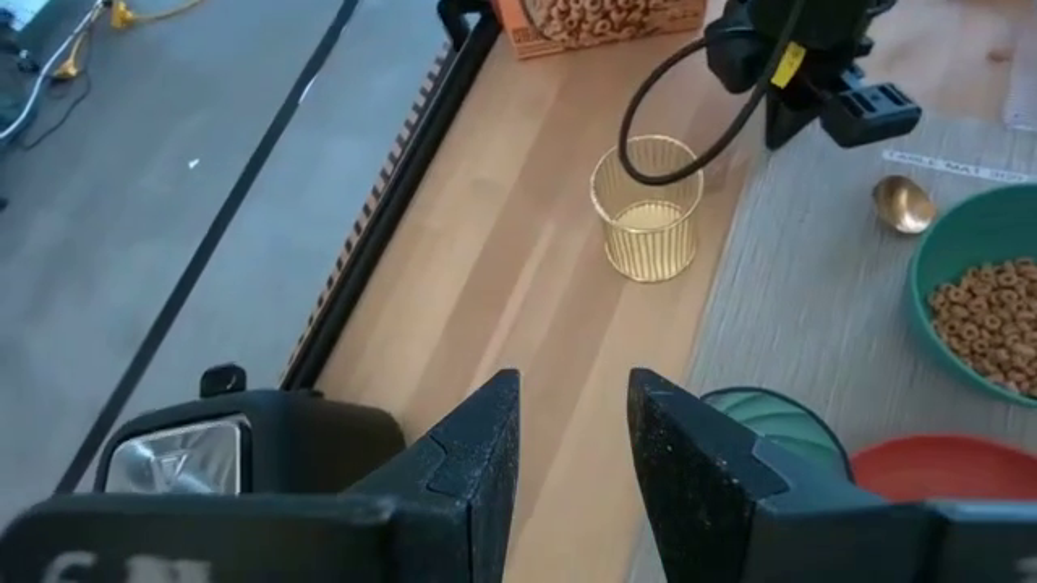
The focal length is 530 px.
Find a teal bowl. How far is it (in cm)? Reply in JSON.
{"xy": [984, 234], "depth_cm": 36.4}
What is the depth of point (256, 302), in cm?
158.6
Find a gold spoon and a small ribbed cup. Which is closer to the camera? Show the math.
Gold spoon: pixel (904, 208), depth ≈ 41.5 cm
Small ribbed cup: pixel (645, 212), depth ≈ 46.5 cm
Comparison: 41.5 < 46.5
Closer to the camera: gold spoon
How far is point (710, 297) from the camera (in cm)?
44.2
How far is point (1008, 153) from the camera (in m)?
0.420
